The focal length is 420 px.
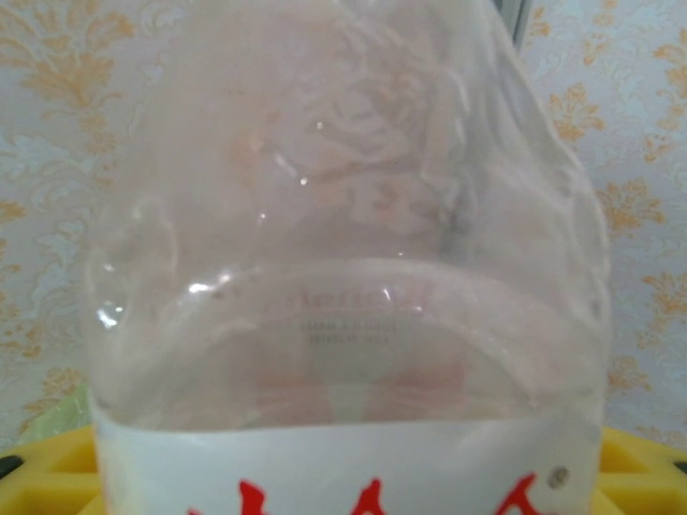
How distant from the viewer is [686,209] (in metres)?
0.34

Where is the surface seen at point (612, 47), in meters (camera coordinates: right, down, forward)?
(0.212, -0.163, 0.323)

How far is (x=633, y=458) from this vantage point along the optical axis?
0.06 metres

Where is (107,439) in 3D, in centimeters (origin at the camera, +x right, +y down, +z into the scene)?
(-3.9, 3.1, 7.1)

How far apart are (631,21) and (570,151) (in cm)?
10.4

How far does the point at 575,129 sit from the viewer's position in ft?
1.22

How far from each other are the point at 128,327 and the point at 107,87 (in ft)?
0.36

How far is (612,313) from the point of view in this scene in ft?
1.41

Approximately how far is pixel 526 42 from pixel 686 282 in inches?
9.95

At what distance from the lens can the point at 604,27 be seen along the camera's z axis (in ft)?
1.05

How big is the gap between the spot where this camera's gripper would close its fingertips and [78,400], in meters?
0.22

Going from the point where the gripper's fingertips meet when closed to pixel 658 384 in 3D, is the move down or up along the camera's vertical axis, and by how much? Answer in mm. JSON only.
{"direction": "down", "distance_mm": 95}

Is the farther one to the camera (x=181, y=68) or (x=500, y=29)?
(x=500, y=29)

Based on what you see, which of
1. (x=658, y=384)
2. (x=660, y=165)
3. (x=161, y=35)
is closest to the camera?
(x=161, y=35)

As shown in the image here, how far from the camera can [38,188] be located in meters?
0.18

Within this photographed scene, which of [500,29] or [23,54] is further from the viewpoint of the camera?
[500,29]

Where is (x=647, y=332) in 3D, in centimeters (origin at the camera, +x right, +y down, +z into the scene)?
(30.6, 7.3, 41.4)

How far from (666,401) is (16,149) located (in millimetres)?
573

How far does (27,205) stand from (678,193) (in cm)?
44.1

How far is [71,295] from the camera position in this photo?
216mm

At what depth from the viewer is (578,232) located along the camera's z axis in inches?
15.38

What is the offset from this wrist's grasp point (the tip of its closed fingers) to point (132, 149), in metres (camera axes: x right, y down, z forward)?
(-0.100, -0.087, 0.108)

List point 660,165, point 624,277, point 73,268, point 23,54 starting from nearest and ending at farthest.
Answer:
point 23,54
point 73,268
point 660,165
point 624,277

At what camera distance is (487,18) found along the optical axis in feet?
1.10

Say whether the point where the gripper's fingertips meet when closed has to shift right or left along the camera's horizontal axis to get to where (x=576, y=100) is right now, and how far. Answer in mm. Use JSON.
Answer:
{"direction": "right", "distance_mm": 203}

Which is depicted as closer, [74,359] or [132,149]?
[132,149]

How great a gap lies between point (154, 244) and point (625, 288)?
0.42 meters
